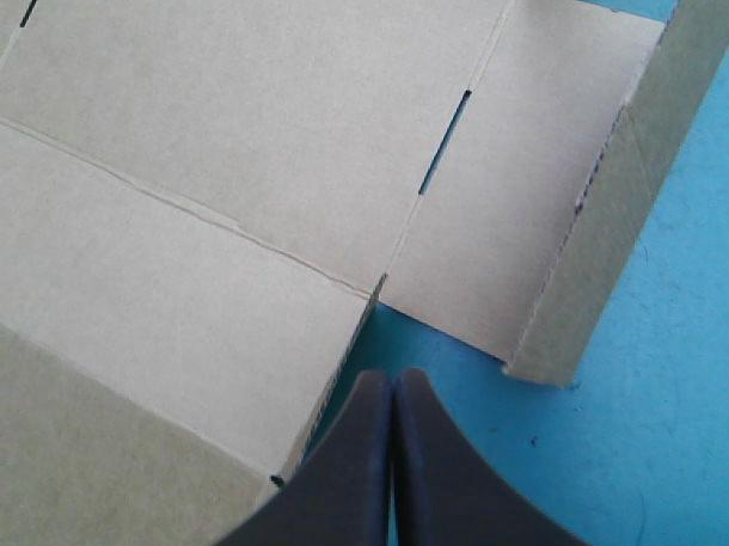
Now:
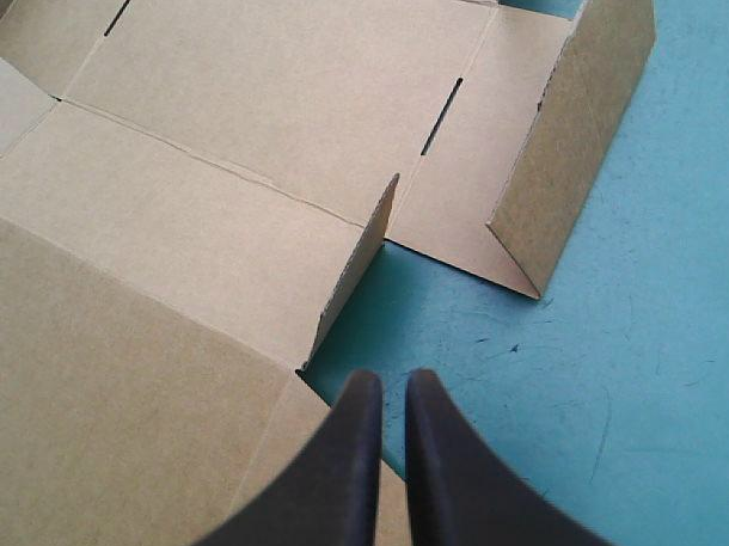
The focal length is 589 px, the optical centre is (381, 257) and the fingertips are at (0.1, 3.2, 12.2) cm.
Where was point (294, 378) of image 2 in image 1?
[269, 485]
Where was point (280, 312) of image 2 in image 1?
[251, 400]
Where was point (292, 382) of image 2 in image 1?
[266, 491]
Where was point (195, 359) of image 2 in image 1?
[153, 455]
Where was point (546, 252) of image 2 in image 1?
[576, 347]
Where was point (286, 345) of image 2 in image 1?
[259, 444]
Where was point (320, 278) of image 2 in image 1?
[298, 355]
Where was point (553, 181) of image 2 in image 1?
[590, 274]
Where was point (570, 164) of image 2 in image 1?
[612, 243]
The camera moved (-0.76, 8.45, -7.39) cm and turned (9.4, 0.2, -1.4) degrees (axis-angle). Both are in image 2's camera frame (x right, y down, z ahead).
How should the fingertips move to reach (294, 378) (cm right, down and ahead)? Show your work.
In image 1: (269, 485)
Lens distortion: small
With the camera's turn undone = (269, 485) rotated by (-9.4, -0.2, 1.4) degrees = (250, 602)
Parallax in y = 602 - 378 = 224 px
Pixels from centre = 602 - 257 = 345 px
Depth = (focal length * move down - pixels from centre * move ahead) / parallax = (589 * 8.45 - 345 * (-7.39)) / 224 = (4977.05 - (-2549.55)) / 224 = 7526.6 / 224 = 33.6 cm
Right of the camera = (x - centre x) * depth / focal length = (294 - 381) * 33.6 / 589 = -5.0 cm
Down from the camera = (y - centre y) * depth / focal length = (378 - 257) * 33.6 / 589 = 6.9 cm
Offset = (right, down, depth) - fingertips = (-5.0, 6.9, 33.6) - (0.1, 3.2, 12.2) = (-5.1, 3.7, 21.4) cm
Between the fingers? no
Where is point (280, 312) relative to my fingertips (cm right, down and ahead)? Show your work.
In image 1: (251, 400)
Lens distortion: small
With the camera's turn undone = (251, 400) rotated by (-9.4, -0.2, 1.4) degrees = (237, 504)
Parallax in y = 504 - 312 = 192 px
Pixels from centre = 504 - 257 = 247 px
Depth = (focal length * move down - pixels from centre * move ahead) / parallax = (589 * 8.45 - 247 * (-7.39)) / 192 = (4977.05 - (-1825.33)) / 192 = 6802.38 / 192 = 35.4 cm
Right of the camera = (x - centre x) * depth / focal length = (280 - 381) * 35.4 / 589 = -6.1 cm
Down from the camera = (y - centre y) * depth / focal length = (312 - 257) * 35.4 / 589 = 3.3 cm
Offset = (right, down, depth) - fingertips = (-6.1, 3.3, 35.4) - (0.1, 3.2, 12.2) = (-6.2, 0.1, 23.2) cm
Between the fingers? no
